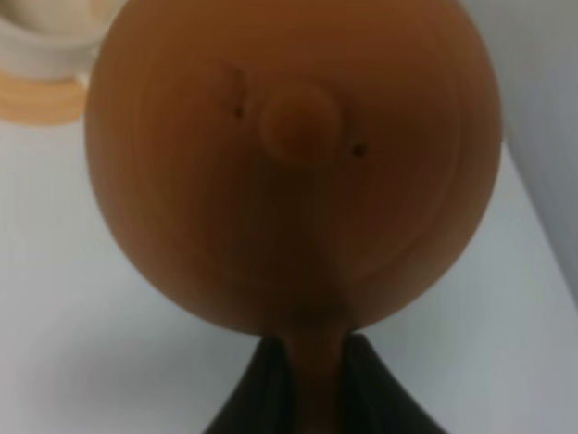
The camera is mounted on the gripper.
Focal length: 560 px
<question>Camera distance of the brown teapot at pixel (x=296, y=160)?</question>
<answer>6.3 inches</answer>
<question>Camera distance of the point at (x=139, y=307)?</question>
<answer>8.2 inches</answer>
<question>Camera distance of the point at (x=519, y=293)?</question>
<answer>12.7 inches</answer>
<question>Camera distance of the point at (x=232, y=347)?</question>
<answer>8.9 inches</answer>
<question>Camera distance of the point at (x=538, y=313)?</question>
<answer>13.0 inches</answer>
